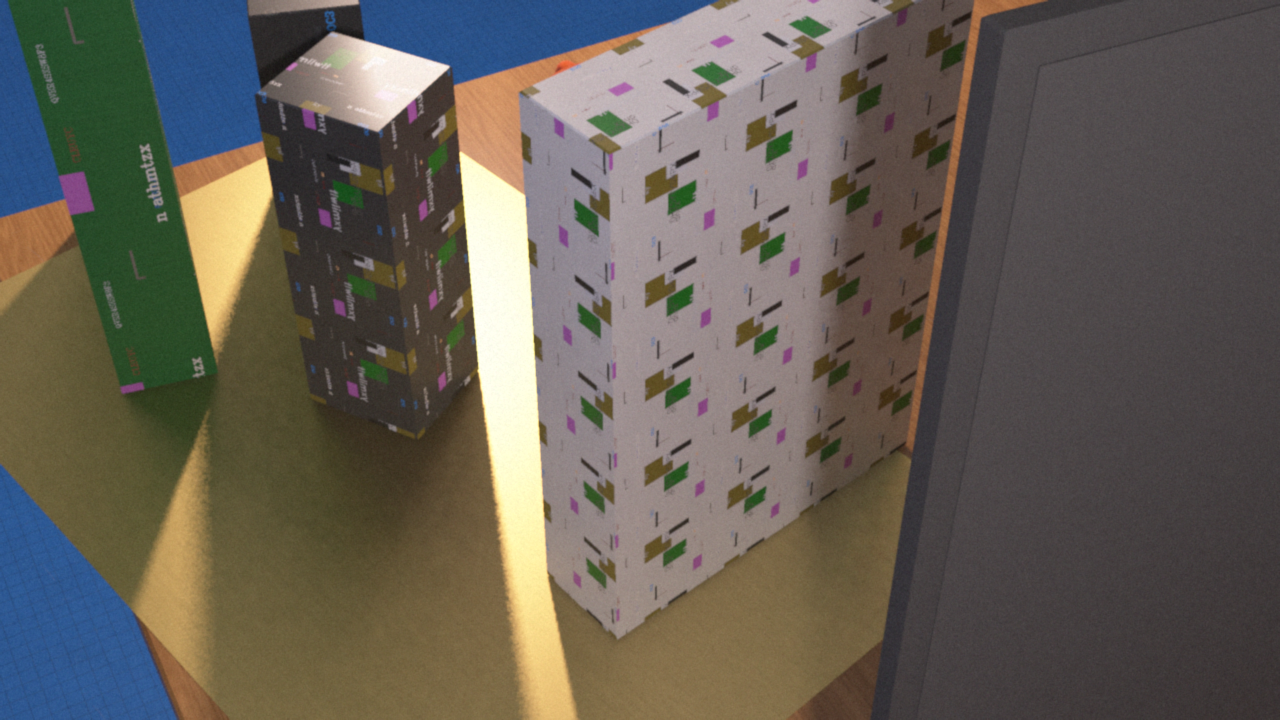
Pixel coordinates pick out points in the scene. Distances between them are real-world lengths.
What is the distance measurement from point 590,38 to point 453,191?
174.1cm

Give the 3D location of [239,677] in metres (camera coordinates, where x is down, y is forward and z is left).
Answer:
(0.153, 0.799, 0.193)

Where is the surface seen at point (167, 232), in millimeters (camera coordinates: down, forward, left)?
(-68, 884, 252)

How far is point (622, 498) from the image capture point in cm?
75.0

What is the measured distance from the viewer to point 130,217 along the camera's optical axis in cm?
87.0

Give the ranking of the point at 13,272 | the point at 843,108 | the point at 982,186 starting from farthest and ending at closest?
the point at 13,272 > the point at 843,108 > the point at 982,186

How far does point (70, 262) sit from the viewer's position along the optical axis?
103.3 centimetres

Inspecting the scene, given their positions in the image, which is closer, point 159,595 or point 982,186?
point 982,186

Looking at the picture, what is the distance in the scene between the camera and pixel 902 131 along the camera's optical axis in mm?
744

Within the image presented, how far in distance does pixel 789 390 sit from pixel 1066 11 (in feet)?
1.625

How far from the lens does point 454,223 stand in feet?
2.871

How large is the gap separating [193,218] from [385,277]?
278 millimetres

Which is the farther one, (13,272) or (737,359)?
(13,272)

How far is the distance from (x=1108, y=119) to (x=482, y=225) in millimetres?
757

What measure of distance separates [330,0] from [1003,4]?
59.6 centimetres

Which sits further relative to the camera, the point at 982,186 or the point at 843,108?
the point at 843,108

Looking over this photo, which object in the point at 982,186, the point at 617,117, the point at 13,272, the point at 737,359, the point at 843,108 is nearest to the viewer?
the point at 982,186

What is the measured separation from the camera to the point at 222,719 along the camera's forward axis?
78.1 cm

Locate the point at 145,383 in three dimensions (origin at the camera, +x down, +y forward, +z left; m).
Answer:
(0.013, 0.945, 0.282)

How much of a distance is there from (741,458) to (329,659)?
22.3 cm

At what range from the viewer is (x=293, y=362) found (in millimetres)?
965

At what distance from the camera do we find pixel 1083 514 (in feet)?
1.380

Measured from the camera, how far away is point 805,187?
2.350ft
